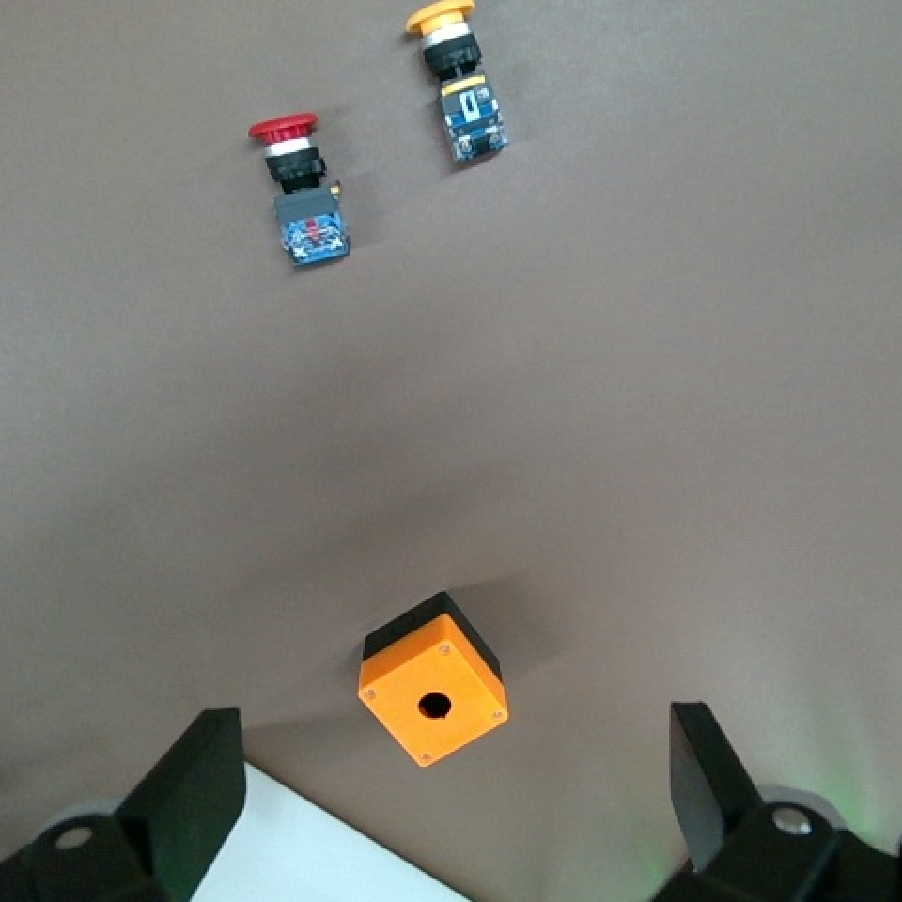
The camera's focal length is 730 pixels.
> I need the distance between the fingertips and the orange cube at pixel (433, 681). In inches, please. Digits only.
12.7
